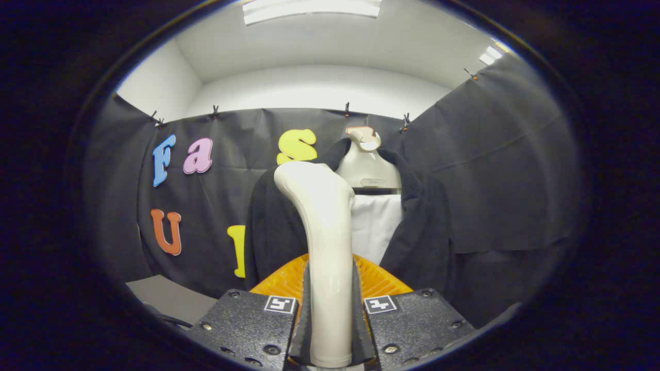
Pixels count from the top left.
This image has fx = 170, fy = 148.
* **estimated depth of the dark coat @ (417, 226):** 251 mm.
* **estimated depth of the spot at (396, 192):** 308 mm.
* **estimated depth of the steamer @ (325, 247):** 109 mm.
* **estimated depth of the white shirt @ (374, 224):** 268 mm.
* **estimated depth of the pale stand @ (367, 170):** 313 mm.
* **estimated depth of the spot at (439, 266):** 241 mm.
